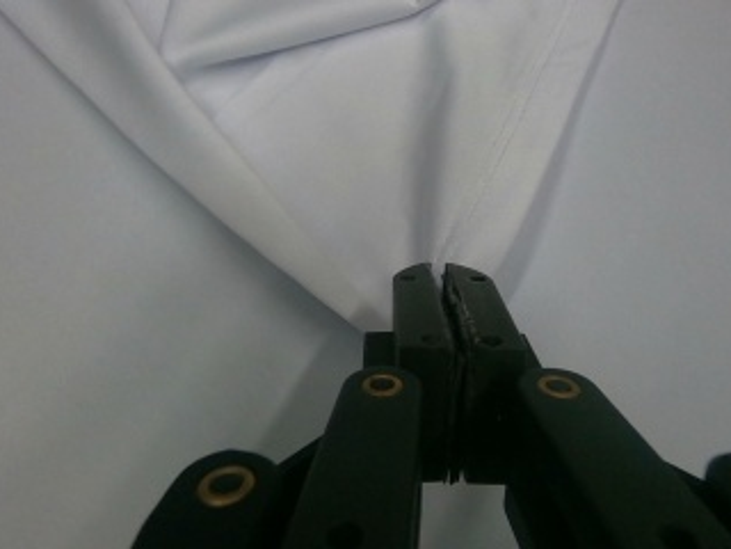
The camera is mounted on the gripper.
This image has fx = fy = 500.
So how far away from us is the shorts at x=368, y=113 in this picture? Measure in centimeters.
14.0 cm
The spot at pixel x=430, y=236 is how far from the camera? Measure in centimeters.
12.4 cm
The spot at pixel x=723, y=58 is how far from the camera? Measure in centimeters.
14.6 cm
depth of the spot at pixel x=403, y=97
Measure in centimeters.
14.2 cm
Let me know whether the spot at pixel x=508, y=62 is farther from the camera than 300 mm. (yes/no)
no
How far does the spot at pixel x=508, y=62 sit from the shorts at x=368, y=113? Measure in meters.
0.049 m
